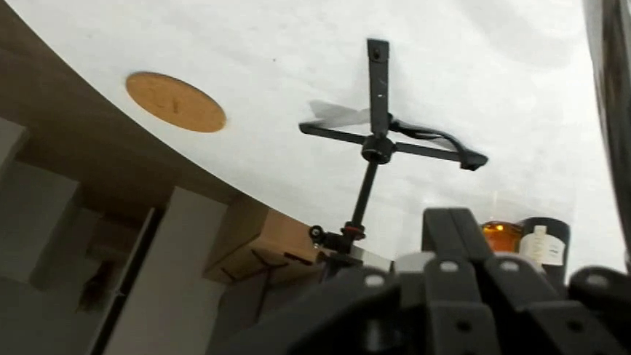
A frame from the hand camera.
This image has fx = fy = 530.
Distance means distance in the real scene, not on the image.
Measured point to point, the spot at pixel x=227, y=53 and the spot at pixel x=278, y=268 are 246 cm apart.
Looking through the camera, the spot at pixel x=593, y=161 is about 73 cm away.
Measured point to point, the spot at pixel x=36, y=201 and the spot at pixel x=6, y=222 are 28 cm apart.
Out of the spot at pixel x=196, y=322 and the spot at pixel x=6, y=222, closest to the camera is the spot at pixel x=196, y=322.
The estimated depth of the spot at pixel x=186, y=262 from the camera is 392 cm.
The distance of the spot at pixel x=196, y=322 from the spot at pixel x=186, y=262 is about 44 cm.
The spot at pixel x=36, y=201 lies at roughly 476 cm from the camera.
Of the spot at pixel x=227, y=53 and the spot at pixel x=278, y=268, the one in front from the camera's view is the spot at pixel x=227, y=53.
